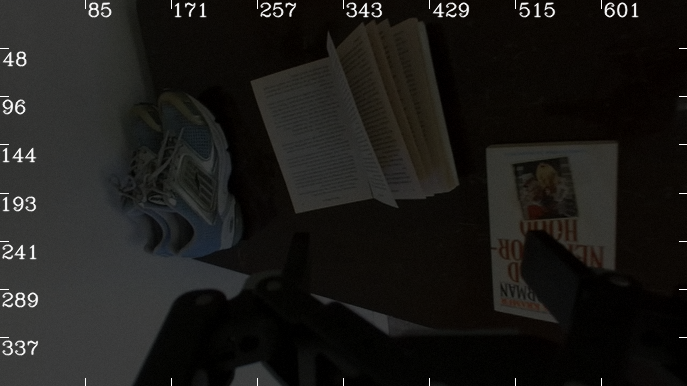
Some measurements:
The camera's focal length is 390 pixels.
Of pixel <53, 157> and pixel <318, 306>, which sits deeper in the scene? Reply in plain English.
I'd go with pixel <53, 157>.

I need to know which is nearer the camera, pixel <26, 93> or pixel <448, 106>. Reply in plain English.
It looks like pixel <448, 106> is nearer.

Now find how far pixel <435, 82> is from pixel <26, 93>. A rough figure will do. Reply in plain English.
Straight line: 623 mm.

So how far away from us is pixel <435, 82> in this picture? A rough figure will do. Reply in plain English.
It's about 376 mm away.

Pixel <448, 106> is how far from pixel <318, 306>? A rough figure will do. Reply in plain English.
Approximately 359 mm.

